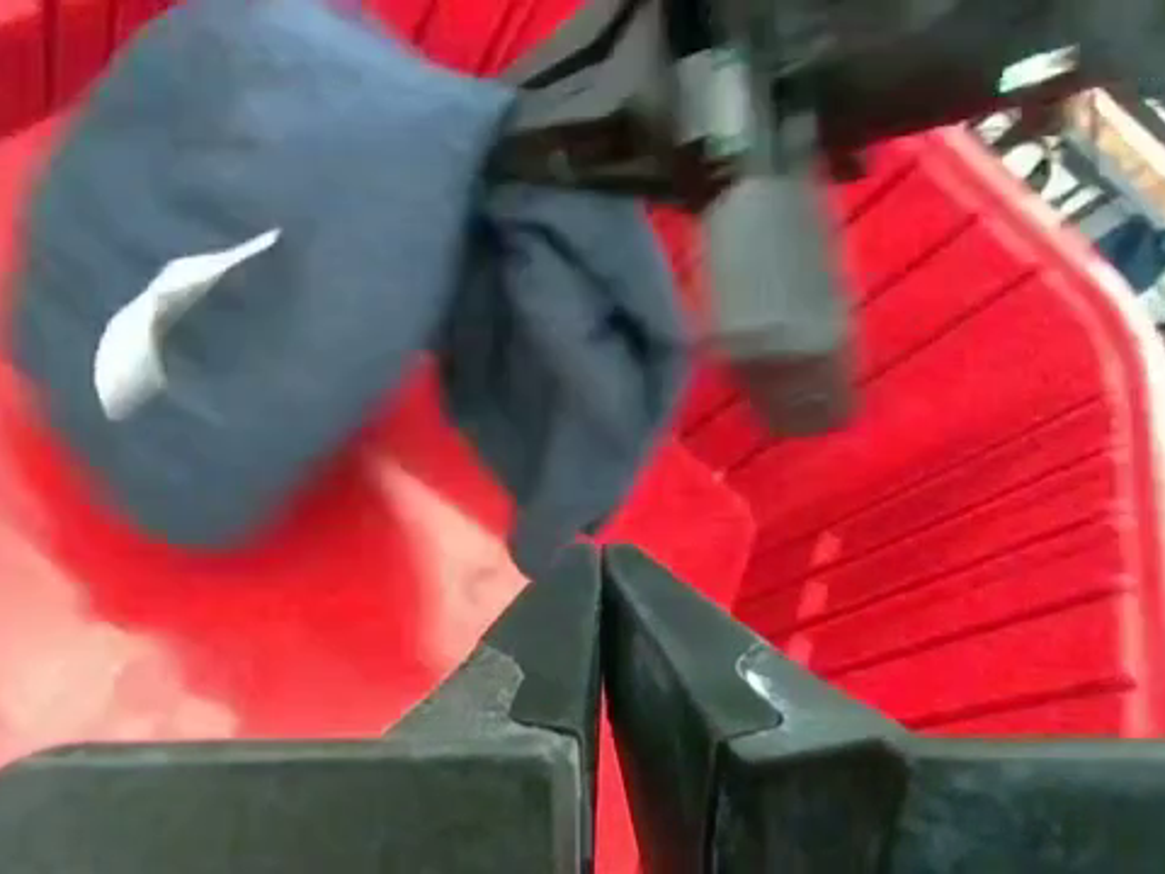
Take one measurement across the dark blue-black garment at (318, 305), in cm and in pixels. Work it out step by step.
Real size ≈ 19.3 cm
Endpoints: (44, 170), (640, 463)
Size in the image = √((640 - 44)² + (463 - 170)²) = 664 px
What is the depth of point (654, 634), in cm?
7.7
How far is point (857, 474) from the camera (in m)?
0.356
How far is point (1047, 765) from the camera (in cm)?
3.5
